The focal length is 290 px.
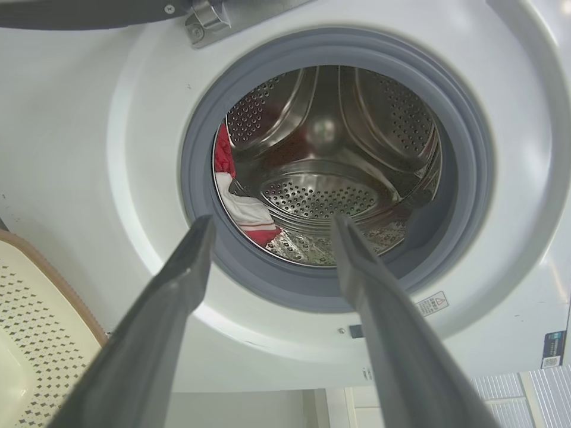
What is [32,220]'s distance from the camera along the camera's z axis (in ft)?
1.318

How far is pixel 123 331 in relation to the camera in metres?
0.066

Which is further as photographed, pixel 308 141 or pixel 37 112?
pixel 308 141

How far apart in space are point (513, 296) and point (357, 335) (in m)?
0.199

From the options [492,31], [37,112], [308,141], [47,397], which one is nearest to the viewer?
[492,31]

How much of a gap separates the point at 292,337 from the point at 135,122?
366 millimetres

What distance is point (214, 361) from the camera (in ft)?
1.553

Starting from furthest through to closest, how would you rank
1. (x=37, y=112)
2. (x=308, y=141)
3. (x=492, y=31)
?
1. (x=308, y=141)
2. (x=37, y=112)
3. (x=492, y=31)

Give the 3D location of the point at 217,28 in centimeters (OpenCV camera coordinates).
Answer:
(-6.5, -18.0, 27.6)

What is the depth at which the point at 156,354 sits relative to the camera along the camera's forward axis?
6.6cm

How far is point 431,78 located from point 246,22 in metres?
0.184

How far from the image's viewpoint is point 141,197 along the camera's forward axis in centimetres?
37.9

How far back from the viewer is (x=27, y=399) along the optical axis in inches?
15.94

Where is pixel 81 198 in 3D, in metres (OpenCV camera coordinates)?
(-0.264, -0.020, 0.371)

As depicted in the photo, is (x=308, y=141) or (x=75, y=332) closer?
(x=75, y=332)

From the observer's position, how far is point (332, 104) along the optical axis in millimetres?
658

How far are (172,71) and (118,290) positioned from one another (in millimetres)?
324

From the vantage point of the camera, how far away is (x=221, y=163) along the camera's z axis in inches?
19.25

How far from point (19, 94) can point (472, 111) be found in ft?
1.610

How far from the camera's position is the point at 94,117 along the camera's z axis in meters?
0.318

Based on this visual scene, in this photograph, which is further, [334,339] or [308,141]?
[308,141]

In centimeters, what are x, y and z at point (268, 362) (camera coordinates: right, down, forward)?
(-2.6, 22.6, 45.4)

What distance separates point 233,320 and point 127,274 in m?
0.168
